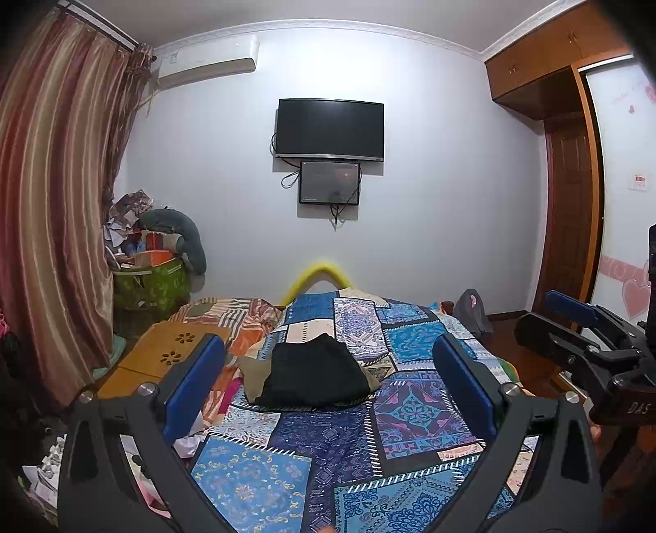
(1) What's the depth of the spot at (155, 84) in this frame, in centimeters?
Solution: ~131.3 cm
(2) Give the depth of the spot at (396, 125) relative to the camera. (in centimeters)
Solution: ~158.7 cm
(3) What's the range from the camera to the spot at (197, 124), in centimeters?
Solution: ~149.8 cm
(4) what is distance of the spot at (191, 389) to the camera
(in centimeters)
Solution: ~8.2 cm
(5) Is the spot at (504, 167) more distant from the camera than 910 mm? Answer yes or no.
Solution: yes
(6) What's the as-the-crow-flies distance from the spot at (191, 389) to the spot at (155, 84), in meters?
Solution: ~2.435 m
